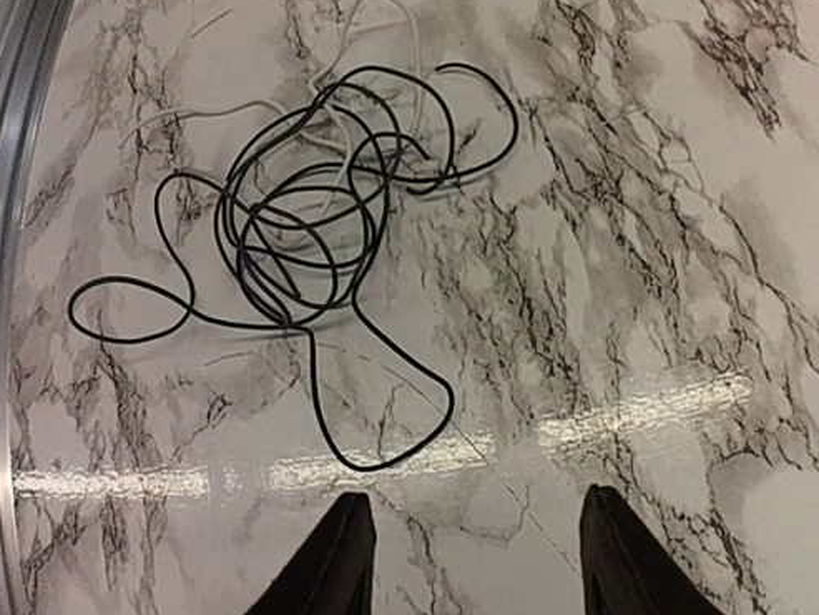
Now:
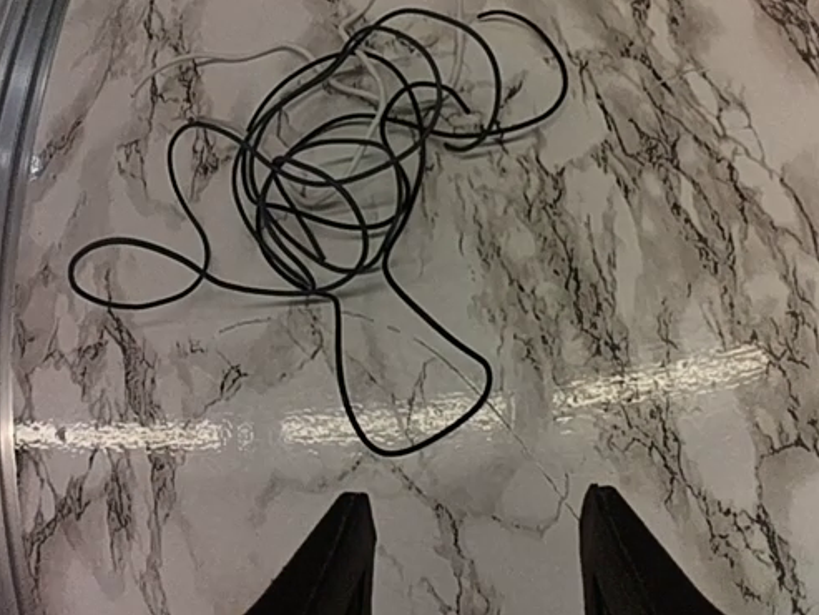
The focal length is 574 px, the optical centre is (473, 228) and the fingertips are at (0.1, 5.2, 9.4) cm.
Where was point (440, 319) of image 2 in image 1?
[406, 348]
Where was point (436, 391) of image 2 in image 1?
[404, 413]
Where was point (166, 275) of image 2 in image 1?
[155, 312]
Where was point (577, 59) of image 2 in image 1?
[527, 105]
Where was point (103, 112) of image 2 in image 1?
[92, 162]
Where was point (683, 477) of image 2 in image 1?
[637, 486]
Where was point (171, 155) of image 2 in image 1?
[158, 202]
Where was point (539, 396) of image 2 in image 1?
[498, 415]
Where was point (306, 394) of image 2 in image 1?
[286, 420]
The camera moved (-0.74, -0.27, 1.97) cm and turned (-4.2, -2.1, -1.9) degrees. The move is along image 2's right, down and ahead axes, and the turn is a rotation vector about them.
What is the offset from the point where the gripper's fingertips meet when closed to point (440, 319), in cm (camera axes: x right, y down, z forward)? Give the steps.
In image 1: (406, 348)
Lens distortion: too large to triangulate
Depth: about 19.4 cm
Right of the camera = (x - centre x) * depth / focal length = (440 - 473) * 19.4 / 574 = -1.1 cm
Down from the camera = (y - centre y) * depth / focal length = (319 - 228) * 19.4 / 574 = 3.1 cm
Offset = (right, down, depth) - fingertips = (-1.1, 3.1, 19.4) - (0.1, 5.2, 9.4) = (-1.2, -2.1, 10.0) cm
Would closing now pinch that exact spot? no
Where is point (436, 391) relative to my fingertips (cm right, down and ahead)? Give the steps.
In image 1: (404, 413)
Lens distortion: too large to triangulate
Depth: about 18.7 cm
Right of the camera: about -1.2 cm
Down from the camera: about 5.5 cm
Offset = (right, down, depth) - fingertips = (-1.2, 5.5, 18.7) - (0.1, 5.2, 9.4) = (-1.3, 0.3, 9.3) cm
Would closing now pinch that exact spot? no
